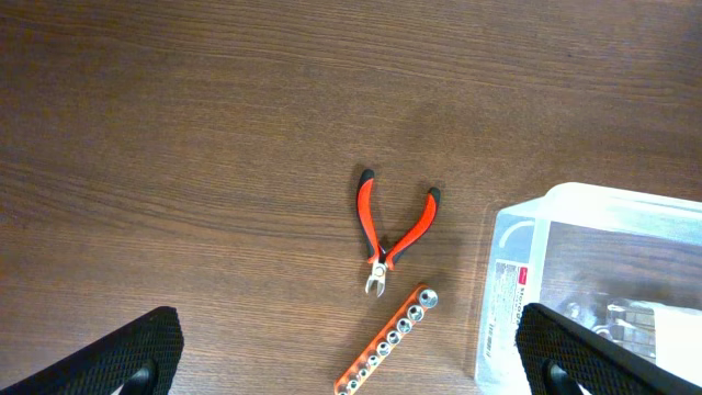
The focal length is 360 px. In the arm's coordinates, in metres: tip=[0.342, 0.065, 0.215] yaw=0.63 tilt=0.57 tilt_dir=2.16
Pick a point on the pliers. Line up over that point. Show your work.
Pliers: pixel (384, 261)
Spot straight below the gripper: (343, 265)
Offset right in the picture ≈ 0.036 m
Offset up in the picture ≈ 0.003 m
Picture right, in the arm's axes = (cos(yaw), sin(yaw)) = (cos(0.63), sin(0.63)) = (0.808, 0.589)
Picture up, in the arm's axes = (-sin(yaw), cos(yaw)) = (-0.589, 0.808)
Move = offset right × picture right + offset up × picture up = 0.036 × (0.808, 0.589) + 0.003 × (-0.589, 0.808) = (0.027, 0.024) m
Target = tip + move = (0.342, 0.065) + (0.027, 0.024) = (0.369, 0.089) m
Length of the move = √(0.027² + 0.024²) = 0.036 m
Already lined up (within 0.02 m)? 0.036 ≥ 0.02, so no
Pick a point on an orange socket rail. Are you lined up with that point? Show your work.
Orange socket rail: pixel (354, 374)
Spot straight below the gripper: (343, 265)
Offset right in the picture ≈ 0.011 m
Offset up in the picture ≈ -0.092 m
Picture right, in the arm's axes = (cos(yaw), sin(yaw)) = (cos(0.63), sin(0.63)) = (0.808, 0.589)
Picture up, in the arm's axes = (-sin(yaw), cos(yaw)) = (-0.589, 0.808)
Move = offset right × picture right + offset up × picture up = 0.011 × (0.808, 0.589) + (-0.092) × (-0.589, 0.808) = (0.063, -0.068) m
Target = tip + move = (0.342, 0.065) + (0.063, -0.068) = (0.405, -0.003) m
Length of the move = √(0.063² + (-0.068)²) = 0.093 m
Lined up (within 0.02 m)? 0.093 ≥ 0.02, so no
